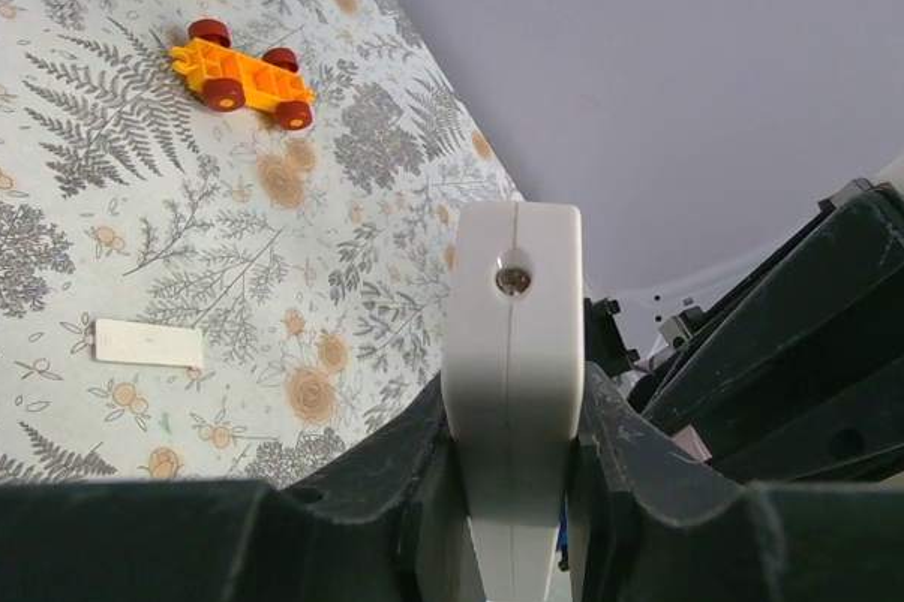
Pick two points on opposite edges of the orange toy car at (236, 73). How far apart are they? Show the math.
Physical size ≈ 10.7 cm
Opposite edges: (173, 48), (309, 102)
Size in pixels = √((309 - 173)² + (102 - 48)²) = 146 px
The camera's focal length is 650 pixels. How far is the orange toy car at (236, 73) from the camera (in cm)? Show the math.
Depth = focal length × physical size / size in pixels = 650 × 10.7 / 146 = 47.6 cm
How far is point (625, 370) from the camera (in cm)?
57.8
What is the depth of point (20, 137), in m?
0.348
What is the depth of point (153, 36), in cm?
44.8
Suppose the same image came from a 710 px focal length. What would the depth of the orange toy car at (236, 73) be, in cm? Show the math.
Depth = focal length × physical size / size in pixels = 710 × 10.7 / 146 = 52.0 cm
